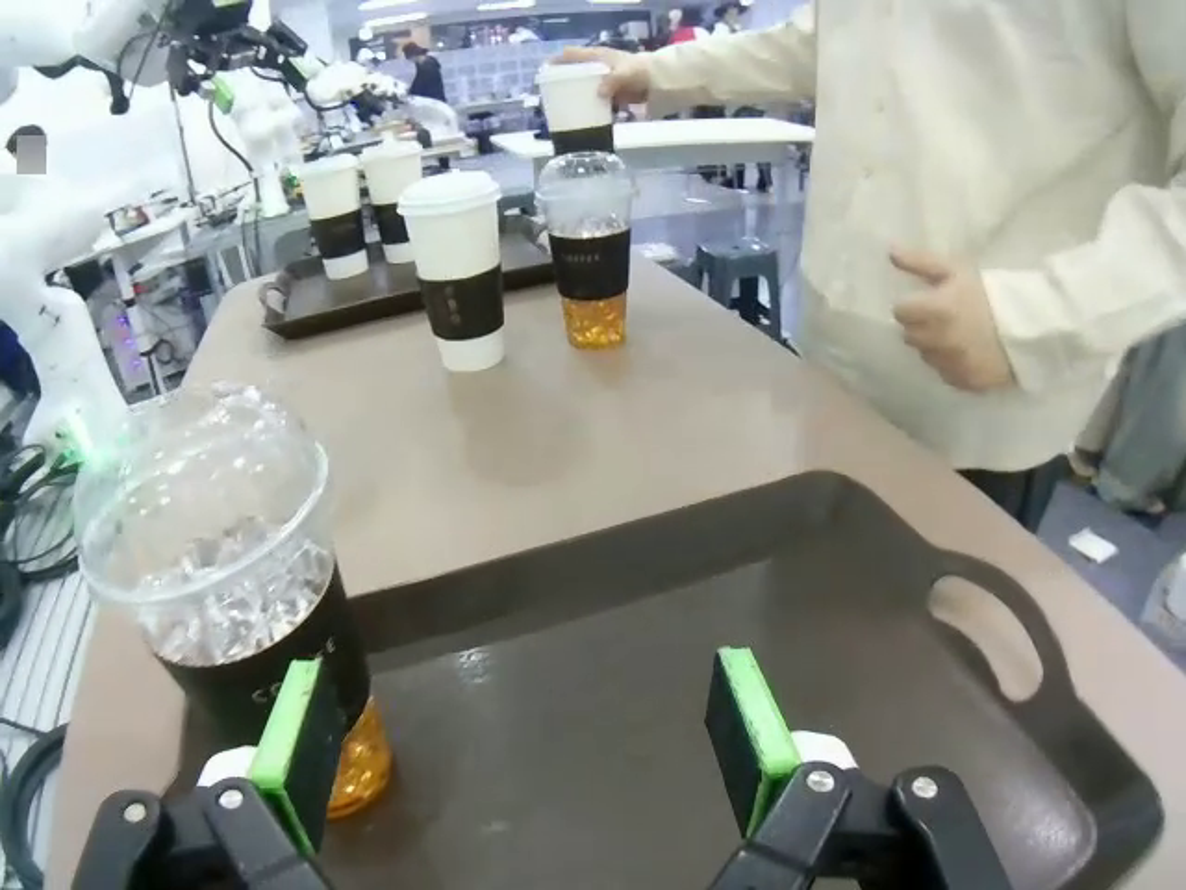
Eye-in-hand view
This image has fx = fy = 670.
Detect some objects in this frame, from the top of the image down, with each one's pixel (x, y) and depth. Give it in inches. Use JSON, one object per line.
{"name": "clear plastic cup", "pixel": [584, 199], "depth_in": 20.9}
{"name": "gray stool", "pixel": [729, 273], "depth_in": 95.2}
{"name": "dark brown tray", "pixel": [301, 303], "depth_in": 31.9}
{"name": "clear plastic cup", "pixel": [206, 520], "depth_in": 6.4}
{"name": "dark brown tray", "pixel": [542, 709], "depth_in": 11.6}

